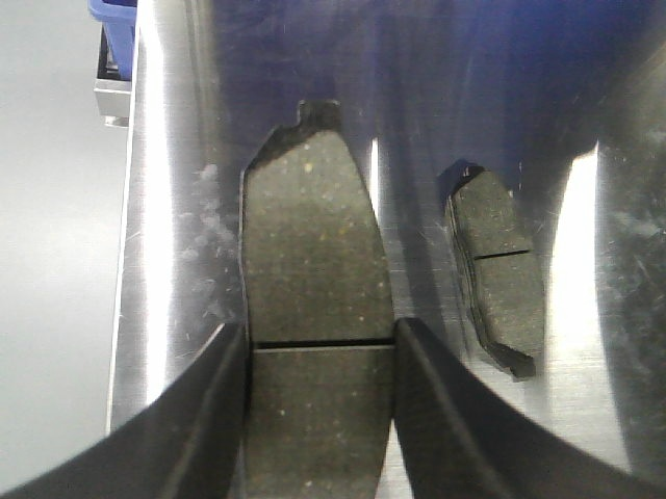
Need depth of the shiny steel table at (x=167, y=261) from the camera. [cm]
26.2 cm
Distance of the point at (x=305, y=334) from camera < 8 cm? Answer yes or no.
no
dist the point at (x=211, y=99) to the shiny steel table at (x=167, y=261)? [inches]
3.9 in
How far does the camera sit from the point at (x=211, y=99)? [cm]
29.7 cm
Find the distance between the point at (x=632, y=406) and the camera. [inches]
10.4 in
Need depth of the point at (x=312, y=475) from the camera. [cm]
11.6 cm
